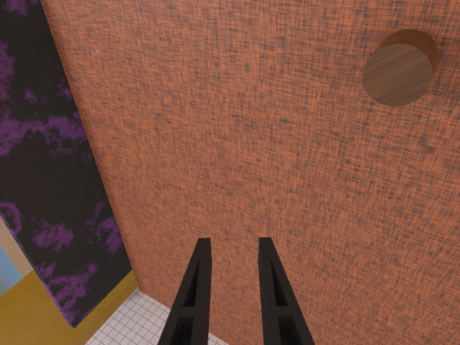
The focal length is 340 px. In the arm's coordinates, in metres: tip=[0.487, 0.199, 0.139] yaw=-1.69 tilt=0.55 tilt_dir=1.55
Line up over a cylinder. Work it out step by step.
Cylinder: at (401, 67)
Where the gripper would land: (372, 64)
Gap right in the image: about 0.019 m
Gap up in the image: about 0.001 m
Image right, in the arm's axes = (cos(yaw), sin(yaw)) = (cos(-1.69), sin(-1.69)) = (-0.119, -0.993)
Image up, in the arm's axes = (-sin(yaw), cos(yaw)) = (0.993, -0.119)
Move = gap right * image right + gap up * image up = 0.019 * (-0.119, -0.993) + 0.001 * (0.993, -0.119) = (-0.001, -0.019) m
New position = tip + move = (0.487, 0.199) + (-0.001, -0.019) = (0.486, 0.180) m
Distance to move = sqrt((-0.001)^2 + (-0.019)^2) = 0.019 m
Lined up before the move (within 0.02 m)? 0.019 < 0.02, so yes
